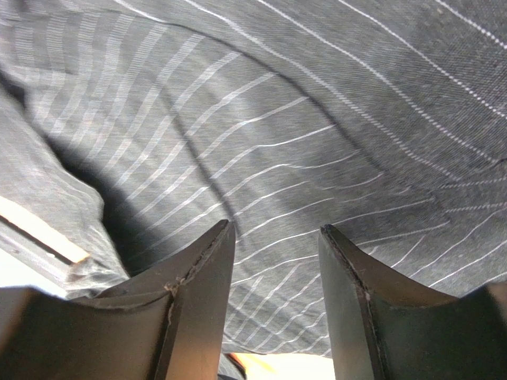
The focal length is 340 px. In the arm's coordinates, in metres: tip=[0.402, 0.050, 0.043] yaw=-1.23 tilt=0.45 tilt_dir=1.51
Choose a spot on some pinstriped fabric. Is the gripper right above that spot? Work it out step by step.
Pinstriped fabric: at (401, 120)
Spot straight below the gripper: (293, 197)
Offset right in the picture ≈ 0.040 m
Offset up in the picture ≈ 0.050 m
Picture right, in the arm's axes = (cos(yaw), sin(yaw)) = (cos(-1.23), sin(-1.23)) = (0.334, -0.942)
Picture up, in the arm's axes = (-sin(yaw), cos(yaw)) = (0.942, 0.334)
Move = offset right · picture right + offset up · picture up = 0.040 · (0.334, -0.942) + 0.050 · (0.942, 0.334) = (0.060, -0.021) m
Target = tip + move = (0.402, 0.050) + (0.060, -0.021) = (0.462, 0.029) m
Length of the move = √(0.060² + (-0.021)²) = 0.064 m
Lined up (within 0.02 m)? 0.064 ≥ 0.02, so no
